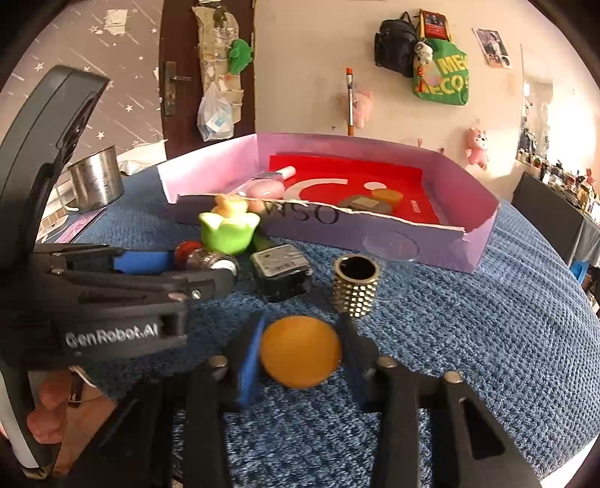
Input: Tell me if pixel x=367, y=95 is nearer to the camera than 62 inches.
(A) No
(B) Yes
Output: (B) Yes
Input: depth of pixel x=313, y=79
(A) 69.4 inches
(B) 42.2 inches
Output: (B) 42.2 inches
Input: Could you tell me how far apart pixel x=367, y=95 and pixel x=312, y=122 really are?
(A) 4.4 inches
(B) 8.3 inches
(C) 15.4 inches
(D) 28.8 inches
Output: (C) 15.4 inches
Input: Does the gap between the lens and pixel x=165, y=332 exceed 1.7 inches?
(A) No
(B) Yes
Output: (B) Yes
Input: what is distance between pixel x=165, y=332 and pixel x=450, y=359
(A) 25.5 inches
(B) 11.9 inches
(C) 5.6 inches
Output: (C) 5.6 inches
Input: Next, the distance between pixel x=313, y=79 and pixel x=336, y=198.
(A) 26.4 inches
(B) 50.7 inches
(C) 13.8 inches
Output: (B) 50.7 inches
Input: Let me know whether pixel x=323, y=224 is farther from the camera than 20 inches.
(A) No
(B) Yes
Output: (A) No
